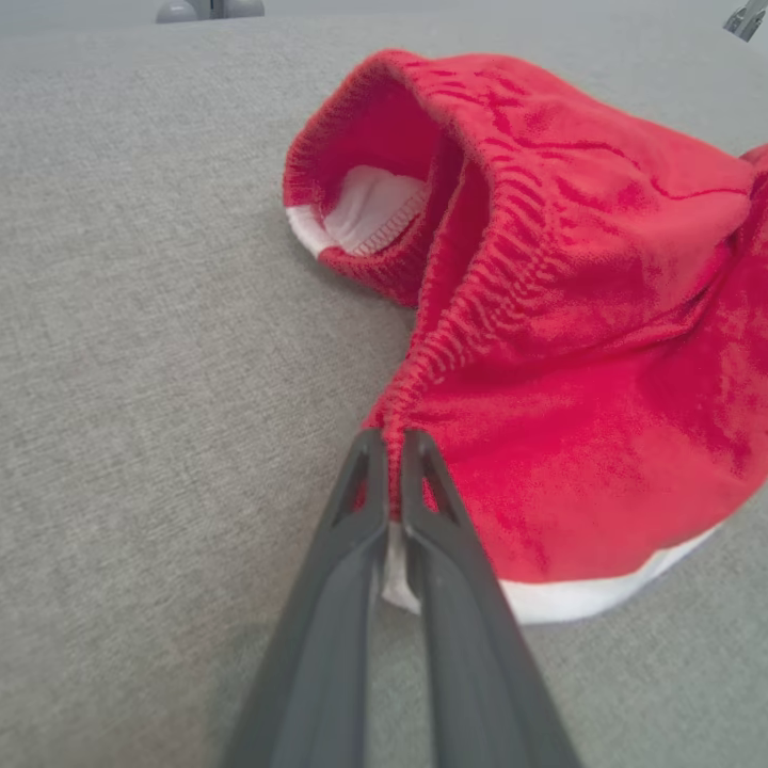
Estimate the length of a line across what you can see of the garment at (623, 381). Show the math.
Real span ≈ 13.3 cm
Edges: (607, 607), (643, 119)
Apparent span = √((643 − 607)² + (607 − 119)²) = 489 px
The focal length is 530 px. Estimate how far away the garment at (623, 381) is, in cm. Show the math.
Depth = focal length × real span / apparent span = 530 × 13.3 / 489 = 14.4 cm
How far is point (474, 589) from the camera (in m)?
0.07
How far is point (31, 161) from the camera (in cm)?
17.6
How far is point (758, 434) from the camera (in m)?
0.14
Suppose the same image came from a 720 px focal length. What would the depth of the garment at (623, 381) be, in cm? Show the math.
Depth = focal length × real span / apparent span = 720 × 13.3 / 489 = 19.6 cm
